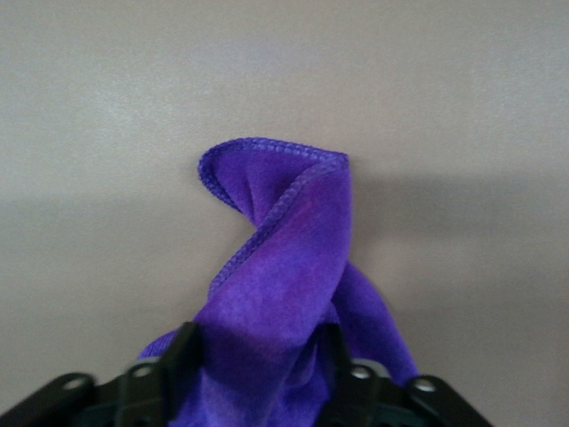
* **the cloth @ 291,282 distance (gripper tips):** 5 cm.
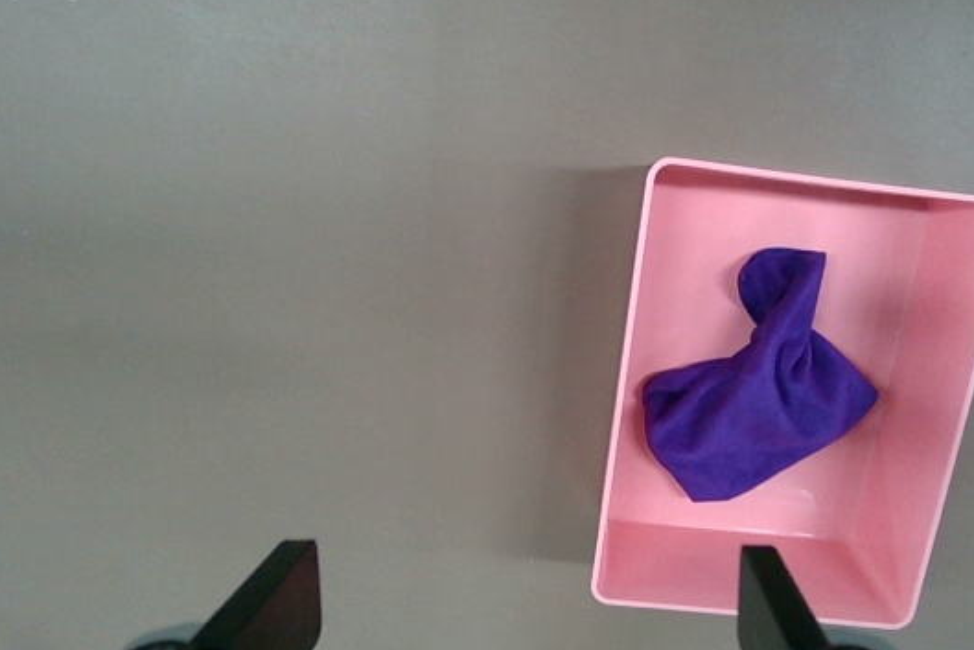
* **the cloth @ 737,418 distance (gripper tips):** 40 cm.
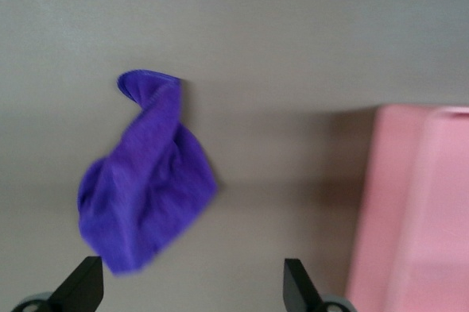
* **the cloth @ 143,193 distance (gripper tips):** 18 cm.
